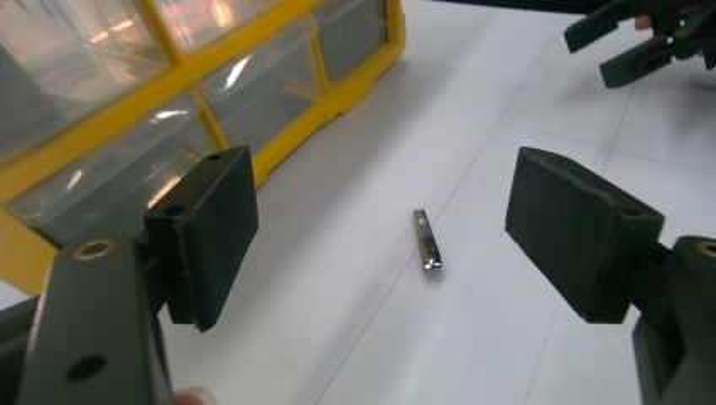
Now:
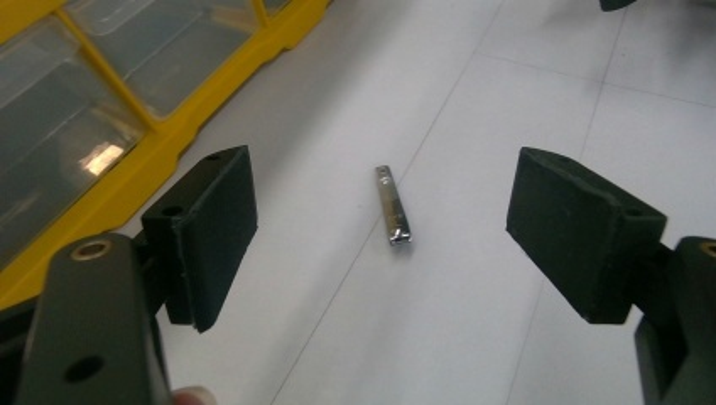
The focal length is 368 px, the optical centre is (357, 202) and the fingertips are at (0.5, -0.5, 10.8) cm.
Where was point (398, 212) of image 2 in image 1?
[432, 246]
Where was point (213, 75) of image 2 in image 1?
[283, 131]
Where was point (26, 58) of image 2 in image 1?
[164, 118]
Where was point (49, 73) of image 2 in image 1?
[176, 129]
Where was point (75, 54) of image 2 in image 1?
[197, 115]
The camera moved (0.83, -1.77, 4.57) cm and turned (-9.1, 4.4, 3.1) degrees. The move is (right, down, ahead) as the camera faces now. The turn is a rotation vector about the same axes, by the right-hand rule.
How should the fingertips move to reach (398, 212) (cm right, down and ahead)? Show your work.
Same point in image 1: (432, 246)
Lens distortion: small
With the camera's turn undone = (432, 246) rotated by (9.1, -4.4, -3.1) degrees = (403, 184)
Disparity in y = 184 − 212 = -28 px
Pixels from centre = 184 − 202 = -18 px
Depth = (focal length × move down − pixels from centre × move ahead) / disparity = (368 × (-1.77) − (-18) × 4.57) / (-28) = (-651.36 − (-82.26)) / (-28) = -569.1 / (-28) = 20.3 cm
Right of the camera = (x − centre x) × depth / focal length = (398 − 357) × 20.3 / 368 = 2.3 cm
Down from the camera = (y − centre y) × depth / focal length = (212 − 202) × 20.3 / 368 = 0.6 cm
From the fingertips = (right, down, depth) − fingertips = (2.3, 0.6, 20.3) − (0.5, -0.5, 10.8) = (1.8, 1.1, 9.5) cm
Between the fingers? no
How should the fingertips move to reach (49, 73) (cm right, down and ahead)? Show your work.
Same point in image 1: (176, 129)
Lens distortion: small
With the camera's turn undone = (176, 129) rotated by (9.1, -4.4, -3.1) degrees = (124, 73)
Disparity in x = 124 − 49 = 75 px
Pixels from centre = 124 − 357 = -233 px
Depth = (focal length × move right − pixels from centre × move ahead) / disparity = (368 × 0.83 − (-233) × 4.57) / 75 = (305.44 − (-1064.81)) / 75 = 1370.25 / 75 = 18.3 cm
Right of the camera ≈ -15.5 cm
Down from the camera ≈ -6.5 cm
From the fingertips = (right, down, depth) − fingertips = (-15.5, -6.5, 18.3) − (0.5, -0.5, 10.8) = (-16.0, -6.0, 7.5) cm
Between the fingers? no
